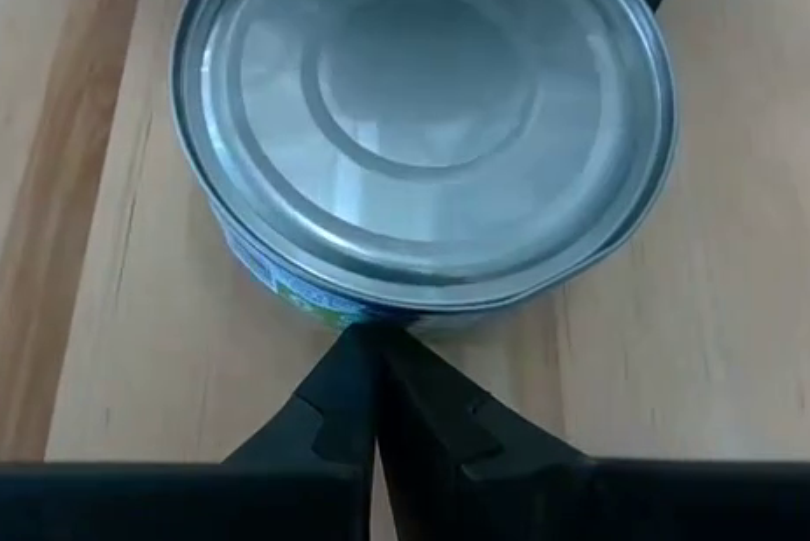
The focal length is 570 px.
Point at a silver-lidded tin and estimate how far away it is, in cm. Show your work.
Pixel: (425, 109)
Edges: (179, 127), (674, 127)
Apparent span = 674 - 179 = 495 px
True span ≈ 7.9 cm
Distance from the camera = focal length · true span / apparent span = 570 · 7.9 / 495 = 9.1 cm
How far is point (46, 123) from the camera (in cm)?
13.2
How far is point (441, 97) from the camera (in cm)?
9.4
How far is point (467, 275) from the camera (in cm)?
8.4
